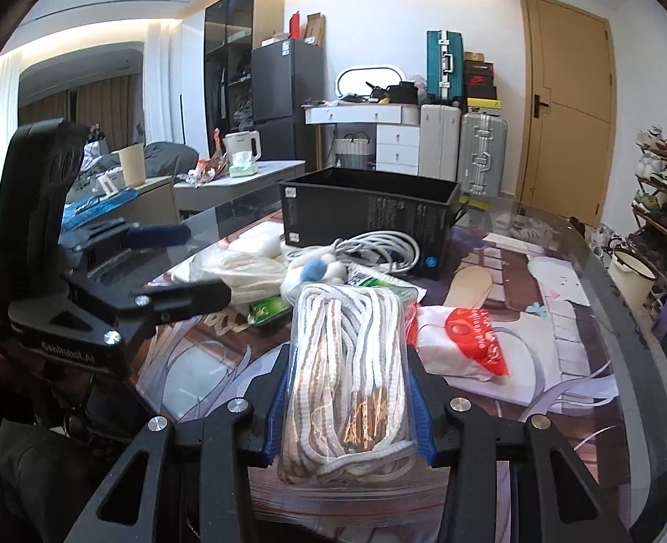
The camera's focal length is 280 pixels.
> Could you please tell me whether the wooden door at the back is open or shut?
The wooden door is shut.
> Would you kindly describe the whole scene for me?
A gripper is holding a clear plastic package of pale cord over a glass-topped table cluttered with cables, small packets and a black box. Behind the table is a bright living space with a white vanity desk, suitcases, a dark refrigerator and a wooden door. Shelves of shoes stand along the right side.
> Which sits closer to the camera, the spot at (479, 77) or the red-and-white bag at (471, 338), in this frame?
the red-and-white bag
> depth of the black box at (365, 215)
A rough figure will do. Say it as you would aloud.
twenty-six centimetres
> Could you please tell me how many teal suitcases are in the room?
There is one teal suitcase.
